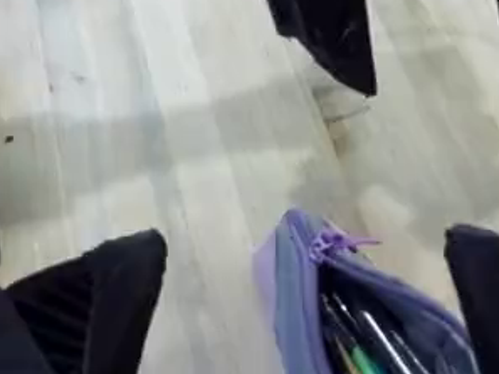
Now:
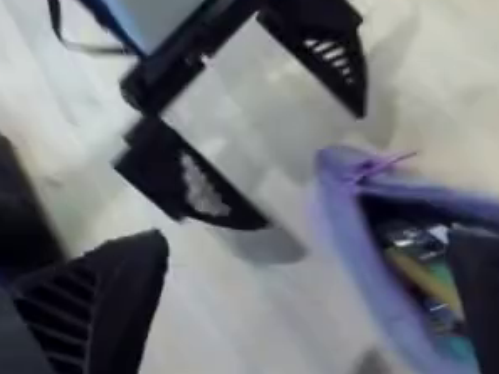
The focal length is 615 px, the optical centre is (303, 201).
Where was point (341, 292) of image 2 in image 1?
[257, 345]
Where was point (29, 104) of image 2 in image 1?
[14, 56]
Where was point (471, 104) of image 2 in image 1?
[427, 219]
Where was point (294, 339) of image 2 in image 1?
out of view
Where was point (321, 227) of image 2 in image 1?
[259, 278]
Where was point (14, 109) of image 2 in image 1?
out of view
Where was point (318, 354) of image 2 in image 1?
out of view
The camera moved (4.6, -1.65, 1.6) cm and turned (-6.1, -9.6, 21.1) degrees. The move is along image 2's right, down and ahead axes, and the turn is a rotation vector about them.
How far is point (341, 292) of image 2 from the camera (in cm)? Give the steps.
Match in image 1: (257, 345)
Lens distortion: small
With the camera's turn undone = (257, 345) rotated by (6.1, 9.6, -21.1) degrees = (401, 268)
Shift in x = 401 - 341 = 60 px
Pixels from centre = 401 - 303 = 98 px
Depth = (focal length · move right - pixels from centre · move ahead) / shift = (615 · 4.6 - 98 · 1.6) / 60 = (2829 - 156.8) / 60 = 2672.2 / 60 = 44.5 cm
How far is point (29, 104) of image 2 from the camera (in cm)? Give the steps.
Match in image 1: (14, 56)
Lens distortion: small
With the camera's turn undone = (14, 56) rotated by (6.1, 9.6, -21.1) degrees = (83, 90)
Shift in x = 83 - 29 = 54 px
Pixels from centre = 83 - 303 = -220 px
Depth = (focal length · move right - pixels from centre · move ahead) / shift = (615 · 4.6 - (-220) · 1.6) / 54 = (2829 - (-352)) / 54 = 3181 / 54 = 58.9 cm
